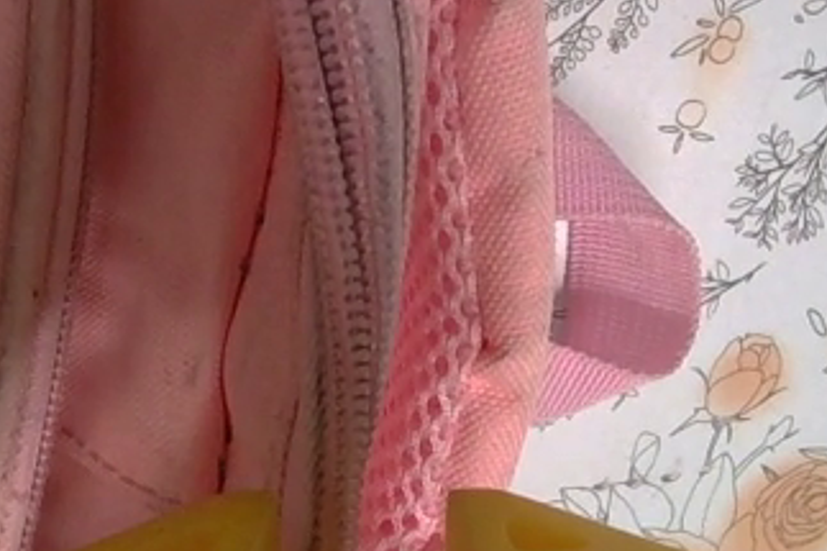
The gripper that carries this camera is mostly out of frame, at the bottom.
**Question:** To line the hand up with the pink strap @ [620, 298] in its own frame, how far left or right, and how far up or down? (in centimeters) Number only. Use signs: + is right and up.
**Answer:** (4.6, -2.6)

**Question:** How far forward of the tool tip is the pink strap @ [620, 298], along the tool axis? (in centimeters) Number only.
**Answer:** 8.0

